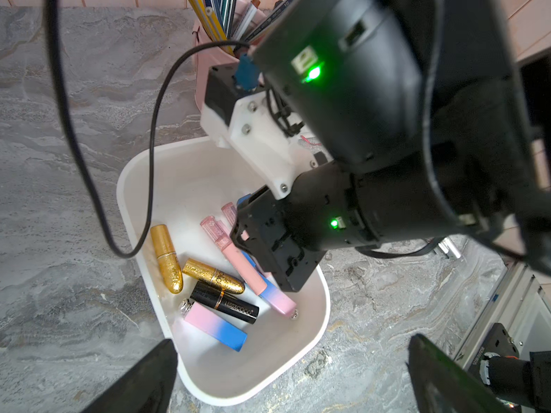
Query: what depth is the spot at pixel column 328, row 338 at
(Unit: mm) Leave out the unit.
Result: 317
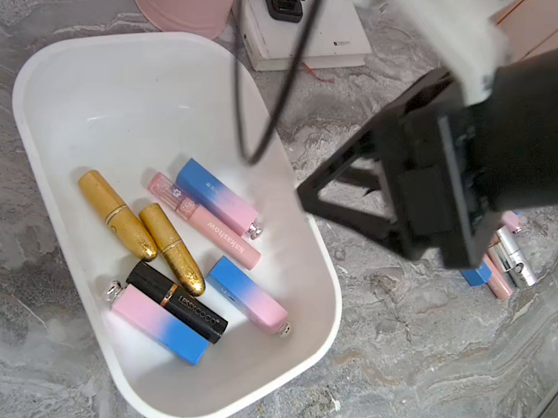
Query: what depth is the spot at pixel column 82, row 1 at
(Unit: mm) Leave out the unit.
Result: 352
